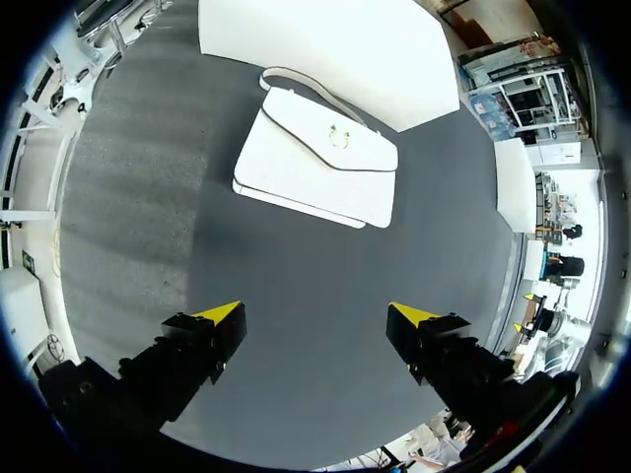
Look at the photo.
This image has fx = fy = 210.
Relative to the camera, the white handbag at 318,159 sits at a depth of 221 mm.
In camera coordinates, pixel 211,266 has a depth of 245 mm.
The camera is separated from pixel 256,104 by 249 mm.
